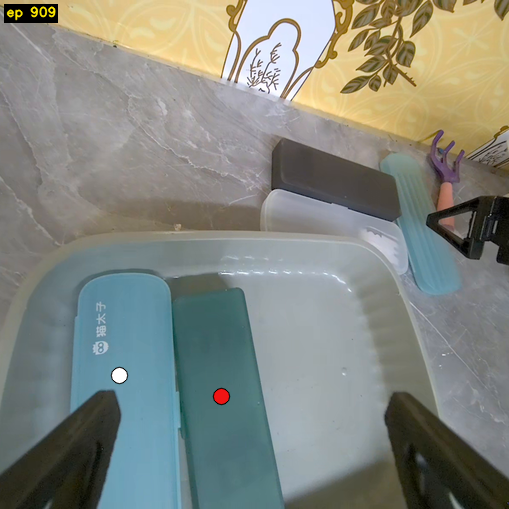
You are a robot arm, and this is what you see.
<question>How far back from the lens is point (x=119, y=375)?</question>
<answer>22.1 cm.</answer>
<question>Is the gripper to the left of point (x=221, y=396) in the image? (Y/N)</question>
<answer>N.</answer>
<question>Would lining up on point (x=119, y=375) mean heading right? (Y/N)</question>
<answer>N.</answer>
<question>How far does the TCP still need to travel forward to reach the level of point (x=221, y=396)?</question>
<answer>9.9 cm.</answer>
